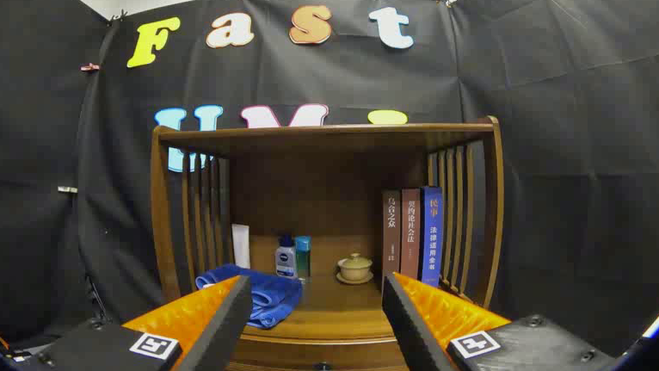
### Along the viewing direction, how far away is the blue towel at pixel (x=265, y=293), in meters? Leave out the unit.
0.469

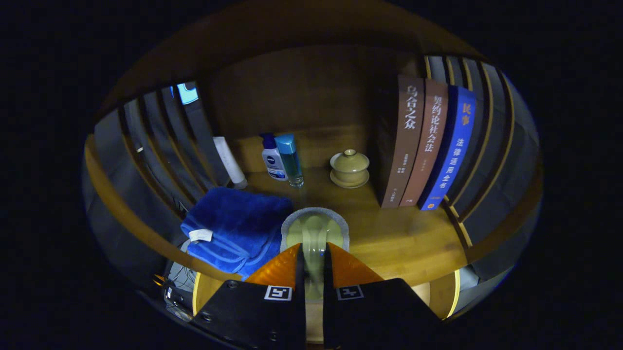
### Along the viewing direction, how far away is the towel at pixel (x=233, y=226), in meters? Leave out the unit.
0.217

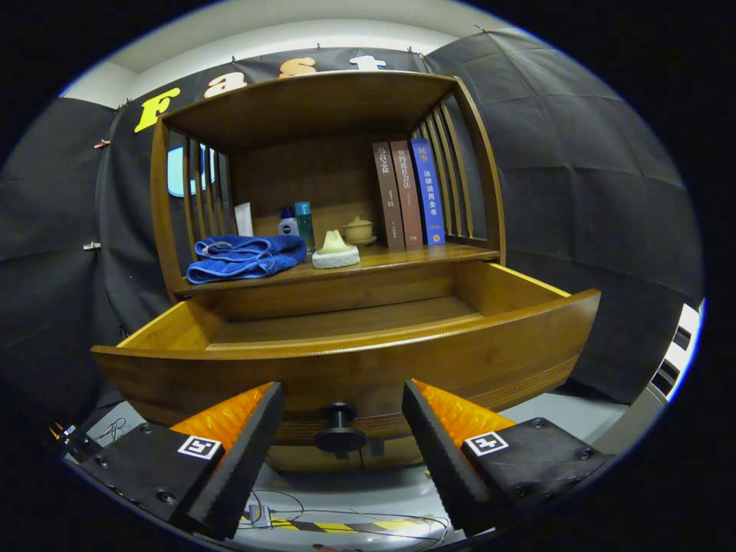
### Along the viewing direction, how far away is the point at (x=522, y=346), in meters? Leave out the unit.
0.161

